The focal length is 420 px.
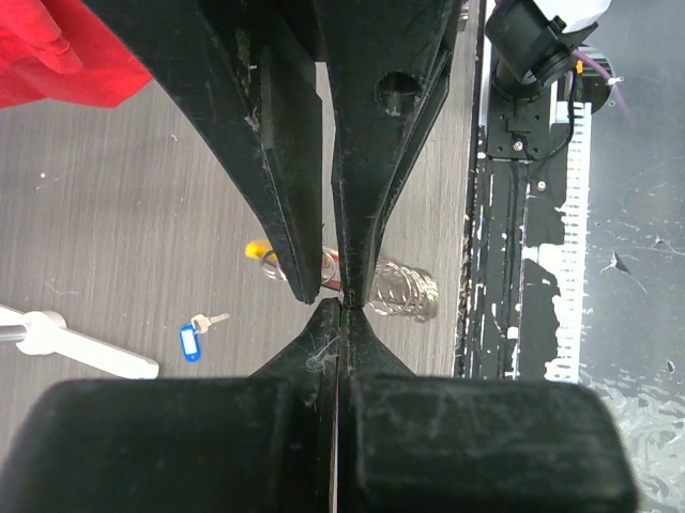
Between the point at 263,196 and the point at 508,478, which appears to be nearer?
the point at 508,478

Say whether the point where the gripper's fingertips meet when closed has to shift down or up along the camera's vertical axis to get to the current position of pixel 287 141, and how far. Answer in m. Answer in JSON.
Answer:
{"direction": "up", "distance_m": 0.045}

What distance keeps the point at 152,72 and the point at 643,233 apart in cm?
54.6

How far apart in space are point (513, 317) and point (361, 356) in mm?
444

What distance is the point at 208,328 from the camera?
1.786ft

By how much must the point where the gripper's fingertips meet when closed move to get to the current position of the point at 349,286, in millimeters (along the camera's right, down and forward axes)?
(4, -8, -25)

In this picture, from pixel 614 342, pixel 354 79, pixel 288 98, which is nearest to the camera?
pixel 354 79

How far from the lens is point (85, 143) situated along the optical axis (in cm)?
59.2

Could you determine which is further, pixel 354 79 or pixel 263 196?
pixel 263 196

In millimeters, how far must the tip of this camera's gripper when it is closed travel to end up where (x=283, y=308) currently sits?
391

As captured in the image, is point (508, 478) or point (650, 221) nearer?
point (508, 478)

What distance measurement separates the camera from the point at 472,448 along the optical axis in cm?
3.2

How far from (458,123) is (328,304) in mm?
446

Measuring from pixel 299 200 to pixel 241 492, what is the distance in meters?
0.09

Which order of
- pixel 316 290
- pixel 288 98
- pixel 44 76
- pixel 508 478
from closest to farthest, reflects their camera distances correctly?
pixel 508 478, pixel 288 98, pixel 316 290, pixel 44 76

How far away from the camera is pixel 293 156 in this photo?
0.10m

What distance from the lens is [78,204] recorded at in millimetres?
587

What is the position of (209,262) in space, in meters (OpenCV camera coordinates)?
(-0.175, 0.005, 0.551)

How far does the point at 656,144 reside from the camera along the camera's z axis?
0.48 meters

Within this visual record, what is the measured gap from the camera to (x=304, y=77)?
11.2 cm

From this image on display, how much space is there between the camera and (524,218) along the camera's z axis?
1.617ft

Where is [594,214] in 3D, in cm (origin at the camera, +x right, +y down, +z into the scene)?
(29.1, -5.1, 48.1)

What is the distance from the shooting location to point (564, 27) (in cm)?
35.4

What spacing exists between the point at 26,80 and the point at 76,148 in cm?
20.5

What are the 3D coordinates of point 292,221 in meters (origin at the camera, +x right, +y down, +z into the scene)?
(-0.013, -0.010, 0.109)

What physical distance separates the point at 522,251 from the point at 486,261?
0.04 meters

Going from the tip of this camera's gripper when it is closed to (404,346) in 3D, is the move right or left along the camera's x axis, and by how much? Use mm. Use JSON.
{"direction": "right", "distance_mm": 76}
